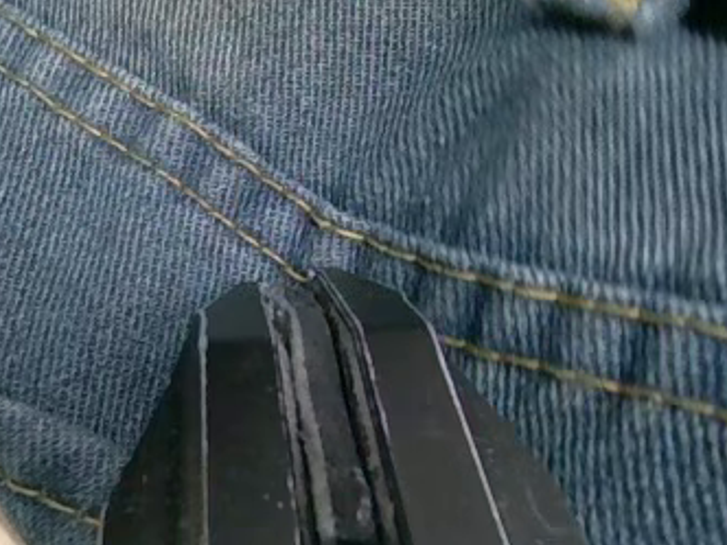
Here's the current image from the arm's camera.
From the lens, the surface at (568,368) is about 86 millimeters away.
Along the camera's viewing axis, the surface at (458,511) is 61 millimeters out.
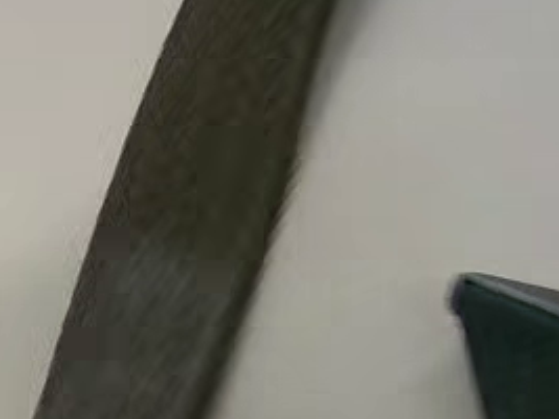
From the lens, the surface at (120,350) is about 105 millimeters away.
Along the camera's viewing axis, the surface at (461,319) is 99 millimeters out.
